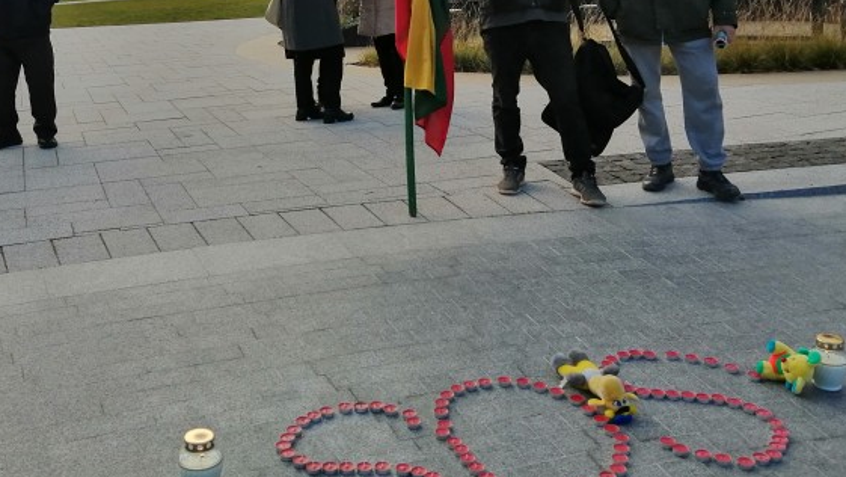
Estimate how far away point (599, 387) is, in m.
3.068
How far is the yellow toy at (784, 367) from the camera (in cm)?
324.6
